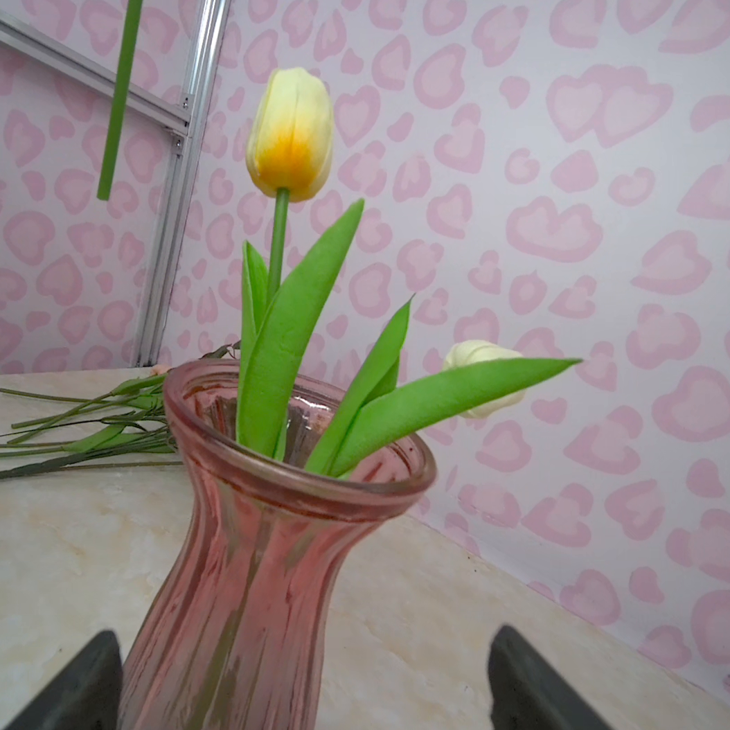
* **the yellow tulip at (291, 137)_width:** 3.1 cm
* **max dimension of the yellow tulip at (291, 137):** 4.5 cm
